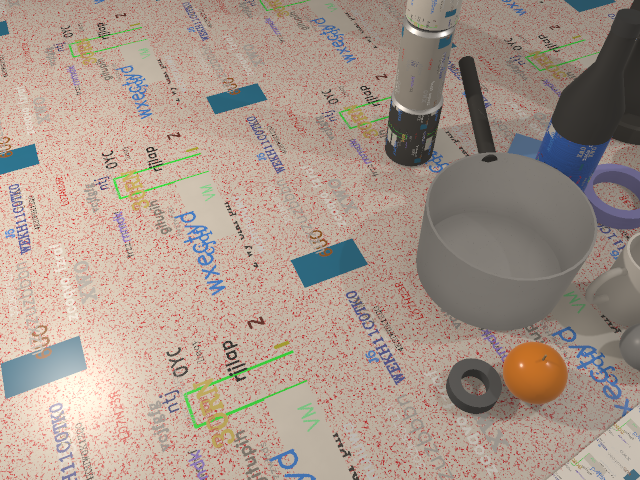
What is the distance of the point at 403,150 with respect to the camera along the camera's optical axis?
899 mm

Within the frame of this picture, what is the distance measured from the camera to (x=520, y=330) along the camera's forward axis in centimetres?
75.3

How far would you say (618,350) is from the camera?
737 mm

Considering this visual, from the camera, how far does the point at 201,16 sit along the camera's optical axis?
1.175m

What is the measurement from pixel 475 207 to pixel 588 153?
16.8 centimetres

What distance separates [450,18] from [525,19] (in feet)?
1.737

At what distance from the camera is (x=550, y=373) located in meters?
0.651

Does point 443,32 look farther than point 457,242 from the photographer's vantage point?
No

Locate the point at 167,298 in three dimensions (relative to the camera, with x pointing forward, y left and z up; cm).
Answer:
(77.9, 19.6, -7.5)

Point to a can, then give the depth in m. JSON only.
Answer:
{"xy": [411, 133], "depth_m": 0.869}

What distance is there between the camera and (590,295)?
0.726 meters

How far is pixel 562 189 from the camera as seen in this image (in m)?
0.768

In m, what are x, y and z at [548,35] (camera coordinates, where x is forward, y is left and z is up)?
(1.141, -0.430, 0.385)

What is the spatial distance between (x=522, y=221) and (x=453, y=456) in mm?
354

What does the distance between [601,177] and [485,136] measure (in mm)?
229

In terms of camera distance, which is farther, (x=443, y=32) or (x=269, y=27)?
(x=269, y=27)

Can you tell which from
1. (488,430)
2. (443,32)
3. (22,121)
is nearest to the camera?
(488,430)

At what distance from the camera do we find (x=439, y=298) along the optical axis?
0.762 meters
